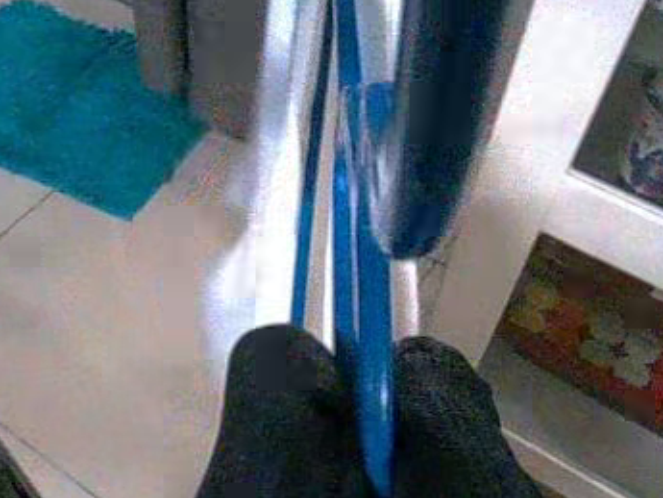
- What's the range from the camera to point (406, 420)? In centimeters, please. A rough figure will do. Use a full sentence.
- Point (406, 420) appears at a camera distance of 7 cm.
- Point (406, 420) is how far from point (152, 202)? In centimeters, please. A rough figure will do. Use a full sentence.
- Measured point to point, point (152, 202) and point (406, 420) are 107 cm apart.
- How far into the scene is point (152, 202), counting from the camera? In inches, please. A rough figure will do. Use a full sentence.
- Point (152, 202) is at a depth of 44 in.
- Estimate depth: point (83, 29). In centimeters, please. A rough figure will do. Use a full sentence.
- From where the picture was taken, point (83, 29) is about 133 cm away.
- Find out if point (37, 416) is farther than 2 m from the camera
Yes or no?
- no
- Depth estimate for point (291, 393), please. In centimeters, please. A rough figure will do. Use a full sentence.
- Relative to the camera, point (291, 393) sits at a depth of 7 cm.
